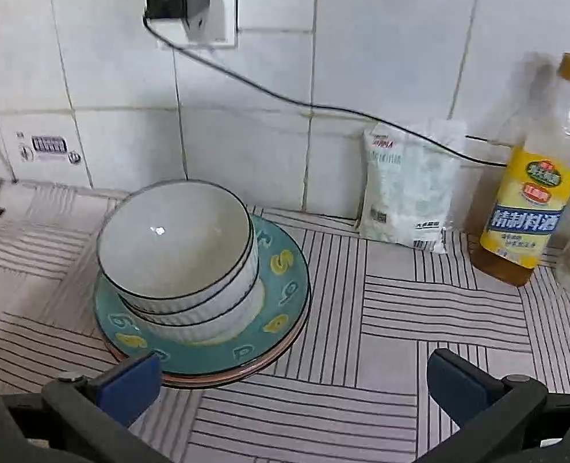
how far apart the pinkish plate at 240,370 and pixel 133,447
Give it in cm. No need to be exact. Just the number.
25
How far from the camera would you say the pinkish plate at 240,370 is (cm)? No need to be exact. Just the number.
30
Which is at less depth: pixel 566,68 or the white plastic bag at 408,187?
pixel 566,68
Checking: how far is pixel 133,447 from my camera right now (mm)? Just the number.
63
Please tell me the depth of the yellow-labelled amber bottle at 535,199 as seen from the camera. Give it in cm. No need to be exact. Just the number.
37
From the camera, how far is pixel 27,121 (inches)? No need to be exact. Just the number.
19
